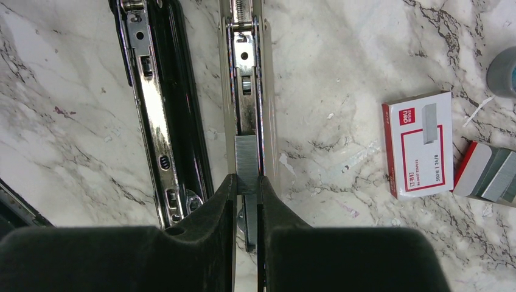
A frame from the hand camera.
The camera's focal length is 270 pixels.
Say the depth of the small white-and-red box. Answer: about 167 mm
What's the grasp width for the small white-and-red box? Answer: about 40 mm
